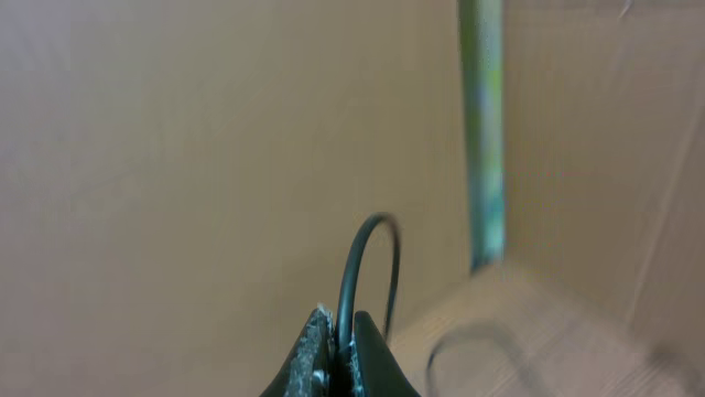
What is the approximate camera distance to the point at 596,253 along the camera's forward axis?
0.484 meters

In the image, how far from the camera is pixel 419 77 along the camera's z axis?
42.3 centimetres

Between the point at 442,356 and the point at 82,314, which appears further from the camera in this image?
the point at 442,356

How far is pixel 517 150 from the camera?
0.509m

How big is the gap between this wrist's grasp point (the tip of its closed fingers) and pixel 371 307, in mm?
483

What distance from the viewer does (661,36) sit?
0.303 meters

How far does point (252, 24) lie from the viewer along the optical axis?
1.026 feet

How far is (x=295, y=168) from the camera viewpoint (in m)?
0.394

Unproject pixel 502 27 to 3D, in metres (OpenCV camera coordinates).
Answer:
(0.185, -0.205, 0.428)

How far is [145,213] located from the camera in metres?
0.340

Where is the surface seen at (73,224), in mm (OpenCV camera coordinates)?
(-244, 24, 313)

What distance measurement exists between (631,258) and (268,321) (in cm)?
46.8

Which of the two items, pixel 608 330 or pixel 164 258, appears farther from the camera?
pixel 608 330

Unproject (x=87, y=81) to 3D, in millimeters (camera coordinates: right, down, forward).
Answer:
(-204, -90, 276)

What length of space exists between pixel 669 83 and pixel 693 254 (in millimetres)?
190

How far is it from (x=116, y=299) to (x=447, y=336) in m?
0.459

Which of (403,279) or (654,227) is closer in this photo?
(654,227)

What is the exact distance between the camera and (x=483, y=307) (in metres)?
0.590

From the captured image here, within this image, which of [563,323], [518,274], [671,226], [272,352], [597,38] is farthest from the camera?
[518,274]

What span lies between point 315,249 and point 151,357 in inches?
8.80

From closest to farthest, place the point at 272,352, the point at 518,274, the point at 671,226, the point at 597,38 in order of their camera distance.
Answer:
the point at 597,38 → the point at 671,226 → the point at 272,352 → the point at 518,274

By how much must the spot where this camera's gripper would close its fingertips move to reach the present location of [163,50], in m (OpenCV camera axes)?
(-0.152, -0.155, 0.196)

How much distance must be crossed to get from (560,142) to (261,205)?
14.61 inches

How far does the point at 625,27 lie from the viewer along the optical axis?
1.056ft

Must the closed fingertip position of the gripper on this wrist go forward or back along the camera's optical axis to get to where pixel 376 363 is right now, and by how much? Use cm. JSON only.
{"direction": "back", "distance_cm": 3.0}

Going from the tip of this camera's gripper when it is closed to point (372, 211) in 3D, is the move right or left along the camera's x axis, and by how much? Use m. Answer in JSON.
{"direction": "right", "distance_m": 0.032}

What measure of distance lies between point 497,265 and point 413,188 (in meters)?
0.270
